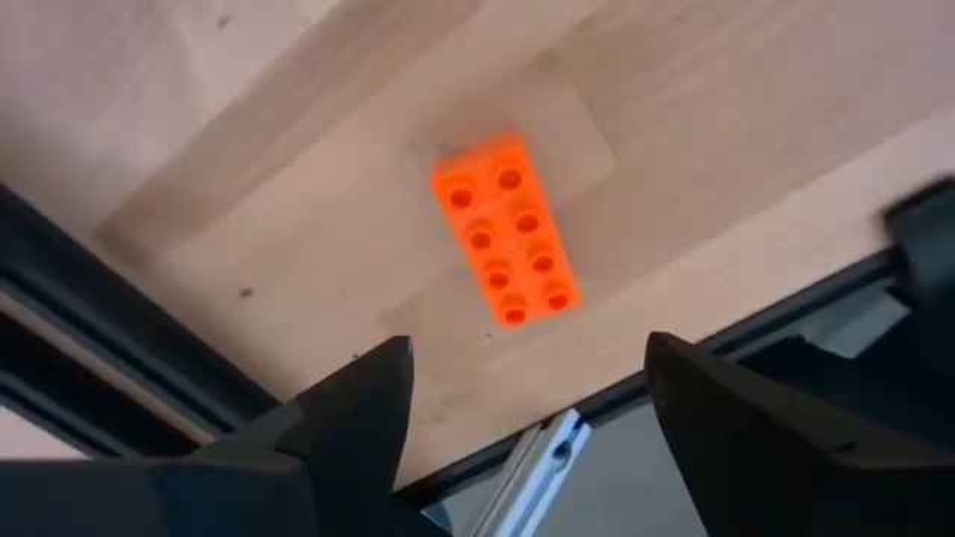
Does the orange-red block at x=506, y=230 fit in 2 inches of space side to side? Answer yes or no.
Yes

